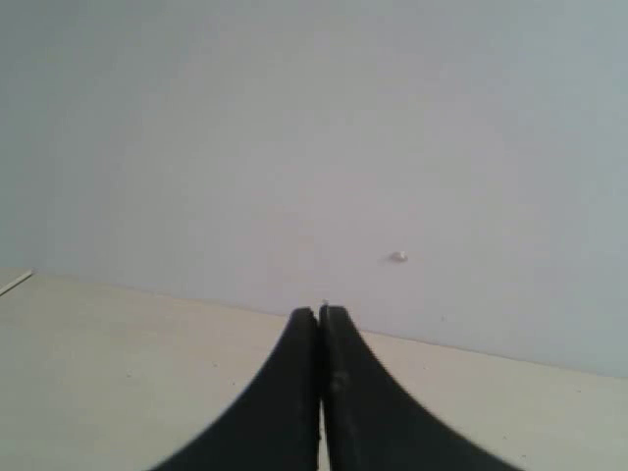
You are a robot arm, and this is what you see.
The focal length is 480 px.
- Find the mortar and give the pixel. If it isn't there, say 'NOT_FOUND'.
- NOT_FOUND
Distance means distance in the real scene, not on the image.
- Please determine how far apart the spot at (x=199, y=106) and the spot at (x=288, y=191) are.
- about 15.2 cm
